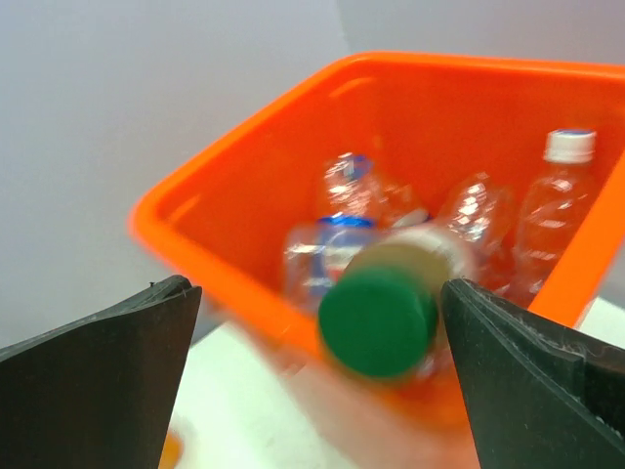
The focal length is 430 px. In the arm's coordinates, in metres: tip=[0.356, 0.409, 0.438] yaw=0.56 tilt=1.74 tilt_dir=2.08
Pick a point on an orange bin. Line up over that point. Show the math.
Orange bin: pixel (449, 116)
Going straight down, the gripper lands at: (348, 365)
Error right in the picture ~ 0.103 m
Error up in the picture ~ 0.273 m
Picture right, in the arm's axes = (cos(yaw), sin(yaw)) = (cos(0.56), sin(0.56)) = (0.847, 0.531)
Picture up, in the arm's axes = (-sin(yaw), cos(yaw)) = (-0.531, 0.847)
Move = error right * picture right + error up * picture up = 0.103 * (0.847, 0.531) + 0.273 * (-0.531, 0.847) = (-0.058, 0.286) m
Target = tip + move = (0.356, 0.409) + (-0.058, 0.286) = (0.298, 0.695) m
Distance to move = sqrt((-0.058)**2 + 0.286**2) = 0.292 m
Lined up before moving (within 0.02 m)? 0.292 >= 0.02, so no
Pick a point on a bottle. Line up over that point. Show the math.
Bottle: pixel (562, 194)
Going straight down, the gripper lands at: (348, 365)
Error right in the picture ~ 0.164 m
Error up in the picture ~ 0.167 m
Picture right, in the arm's axes = (cos(yaw), sin(yaw)) = (cos(0.56), sin(0.56)) = (0.847, 0.531)
Picture up, in the arm's axes = (-sin(yaw), cos(yaw)) = (-0.531, 0.847)
Move = error right * picture right + error up * picture up = 0.164 * (0.847, 0.531) + 0.167 * (-0.531, 0.847) = (0.050, 0.229) m
Target = tip + move = (0.356, 0.409) + (0.050, 0.229) = (0.406, 0.638) m
Distance to move = sqrt(0.050**2 + 0.229**2) = 0.234 m
Lined up before moving (within 0.02 m)? 0.234 >= 0.02, so no
